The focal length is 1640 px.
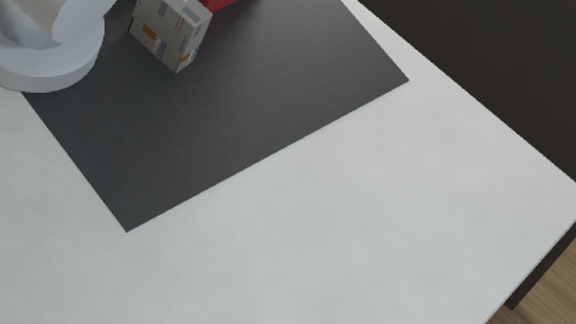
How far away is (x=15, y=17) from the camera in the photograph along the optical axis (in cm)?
157.6

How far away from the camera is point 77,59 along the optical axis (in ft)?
5.302

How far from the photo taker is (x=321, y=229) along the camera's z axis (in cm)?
163.8

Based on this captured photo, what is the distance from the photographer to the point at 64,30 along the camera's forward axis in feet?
5.074
